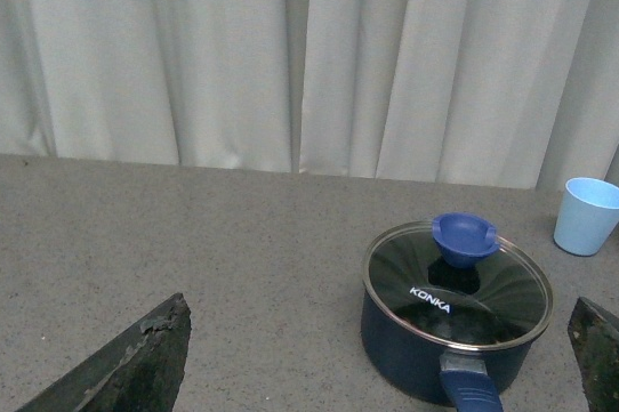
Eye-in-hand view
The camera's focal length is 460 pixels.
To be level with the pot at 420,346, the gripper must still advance 18.5 centimeters.
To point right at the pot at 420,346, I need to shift 5.8 centimeters to the right and 19.3 centimeters down.
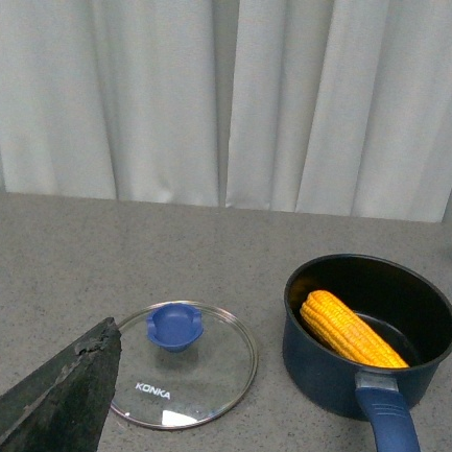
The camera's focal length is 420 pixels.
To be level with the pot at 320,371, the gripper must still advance 19.5 centimeters.
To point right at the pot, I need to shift 5.2 centimeters to the right and 21.1 centimeters down.
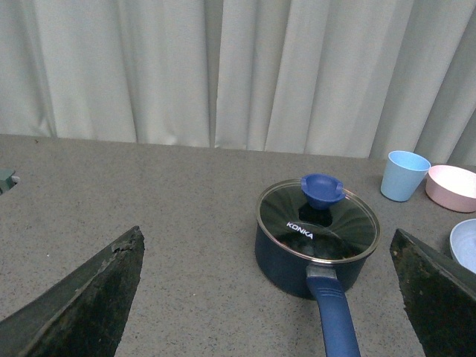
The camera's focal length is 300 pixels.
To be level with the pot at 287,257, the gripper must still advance 18.9 centimeters.
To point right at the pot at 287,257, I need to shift 5.1 centimeters to the right and 19.3 centimeters down.
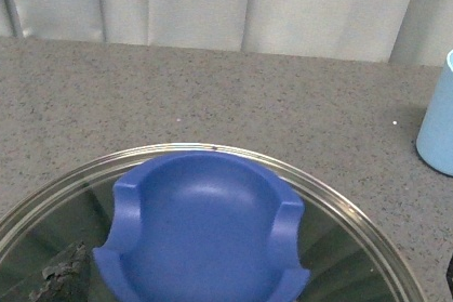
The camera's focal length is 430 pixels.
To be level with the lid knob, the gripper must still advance 1.7 centimeters.
